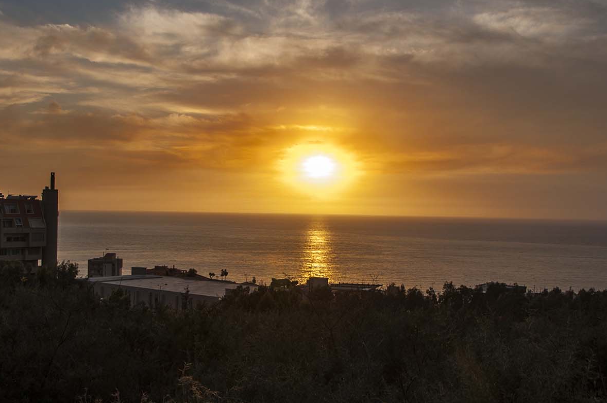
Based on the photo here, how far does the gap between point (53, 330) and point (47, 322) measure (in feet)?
0.66

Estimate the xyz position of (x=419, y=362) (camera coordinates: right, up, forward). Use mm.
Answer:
(1448, -2019, 6870)

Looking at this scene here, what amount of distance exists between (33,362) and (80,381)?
59 centimetres

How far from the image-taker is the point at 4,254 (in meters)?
57.1

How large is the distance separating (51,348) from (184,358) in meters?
2.34

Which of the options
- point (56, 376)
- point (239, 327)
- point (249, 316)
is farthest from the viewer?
point (249, 316)

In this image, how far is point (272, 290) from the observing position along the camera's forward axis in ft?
64.3

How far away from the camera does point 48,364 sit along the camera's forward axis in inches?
257

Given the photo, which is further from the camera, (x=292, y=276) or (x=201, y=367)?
(x=292, y=276)

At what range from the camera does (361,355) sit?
6991 mm

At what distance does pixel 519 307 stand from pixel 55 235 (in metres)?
57.1

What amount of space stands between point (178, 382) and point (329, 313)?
14.0 ft

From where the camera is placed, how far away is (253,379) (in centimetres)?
557

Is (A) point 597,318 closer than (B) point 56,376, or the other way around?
(B) point 56,376

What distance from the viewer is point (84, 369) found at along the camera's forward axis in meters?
6.61

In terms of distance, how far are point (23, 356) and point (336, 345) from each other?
3.96m

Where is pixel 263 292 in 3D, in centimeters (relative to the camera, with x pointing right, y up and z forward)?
(-141, -321, 1931)

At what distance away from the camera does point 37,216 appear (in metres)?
60.1

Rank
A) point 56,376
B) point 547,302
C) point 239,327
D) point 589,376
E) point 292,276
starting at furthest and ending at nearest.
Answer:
point 292,276 > point 547,302 > point 239,327 > point 56,376 > point 589,376

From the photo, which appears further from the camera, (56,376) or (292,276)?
(292,276)

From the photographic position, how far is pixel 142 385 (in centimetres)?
707

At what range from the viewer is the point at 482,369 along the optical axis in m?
4.75

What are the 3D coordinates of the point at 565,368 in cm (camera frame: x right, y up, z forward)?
(219, -140, 459)
